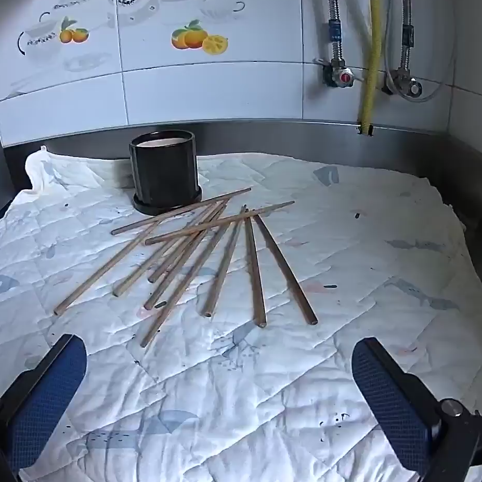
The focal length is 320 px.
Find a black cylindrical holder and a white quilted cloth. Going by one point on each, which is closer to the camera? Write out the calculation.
Black cylindrical holder: pixel (164, 166), depth: about 45.2 cm
White quilted cloth: pixel (231, 439), depth: about 19.8 cm
Comparison: 19.8 < 45.2
Closer to the camera: white quilted cloth
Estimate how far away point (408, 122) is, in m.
0.523
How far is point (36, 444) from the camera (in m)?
0.063
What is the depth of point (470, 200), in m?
0.441
